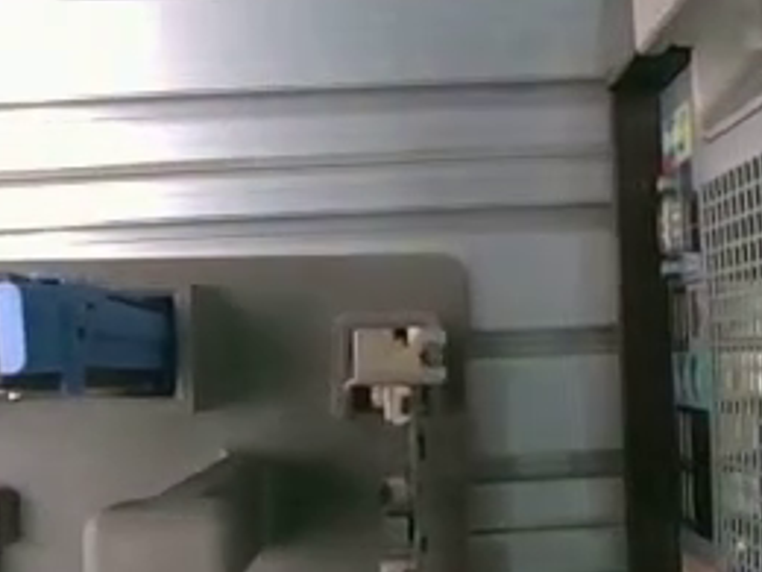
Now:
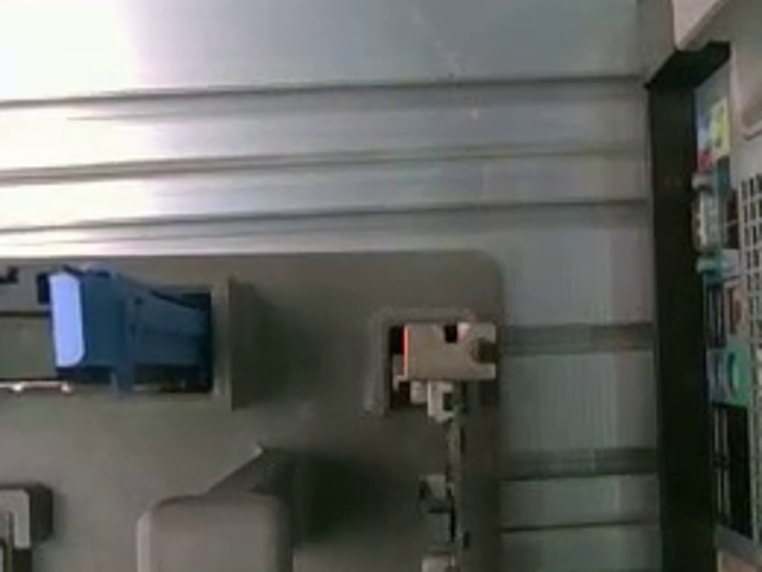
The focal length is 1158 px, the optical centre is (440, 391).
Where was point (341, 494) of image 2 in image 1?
[308, 497]
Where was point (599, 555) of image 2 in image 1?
[568, 558]
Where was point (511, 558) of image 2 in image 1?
[478, 561]
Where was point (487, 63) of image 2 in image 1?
[455, 66]
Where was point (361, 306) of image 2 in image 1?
[325, 310]
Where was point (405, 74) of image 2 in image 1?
[373, 78]
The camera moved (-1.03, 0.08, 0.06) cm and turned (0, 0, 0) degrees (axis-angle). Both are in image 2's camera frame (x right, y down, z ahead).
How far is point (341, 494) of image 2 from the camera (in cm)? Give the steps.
Same point in image 1: (308, 497)
Lens distortion: small
Without the rotation = (308, 497) rotated by (0, 0, 0) degrees = (308, 497)
Disparity in x = 308 - 341 = -33 px
Pixels from centre = 308 - 440 = -132 px
Depth = (focal length * move right - pixels from centre * move ahead) / disparity = (1158 * (-1.03) - (-132) * 0.06) / (-33) = (-1192.74 - (-7.92)) / (-33) = -1184.82 / (-33) = 35.9 cm
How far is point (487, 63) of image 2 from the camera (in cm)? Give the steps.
Same point in image 1: (455, 66)
Lens distortion: small
Without the rotation = (455, 66) rotated by (0, 0, 0) degrees = (455, 66)
Disparity in x = 455 - 487 = -32 px
Pixels from centre = 455 - 440 = 15 px
Depth = (focal length * move right - pixels from centre * move ahead) / disparity = (1158 * (-1.03) - 15 * 0.06) / (-32) = (-1192.74 - 0.9) / (-32) = -1193.64 / (-32) = 37.3 cm
